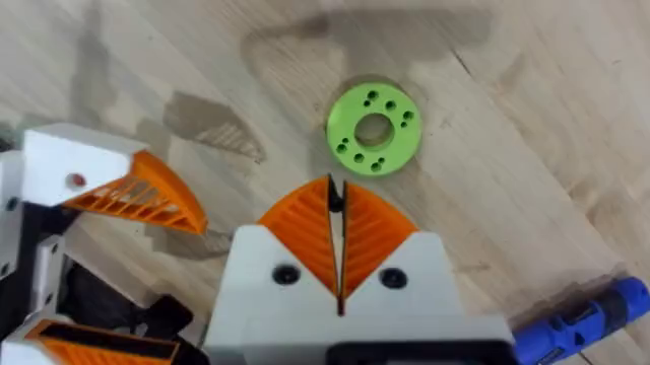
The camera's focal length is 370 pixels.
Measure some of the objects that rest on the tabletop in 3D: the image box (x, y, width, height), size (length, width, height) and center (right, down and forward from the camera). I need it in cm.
- green round disc: [326, 83, 95, 93], [8.7, 8.4, 2.1], [4.6, -5.1, 35.3] cm

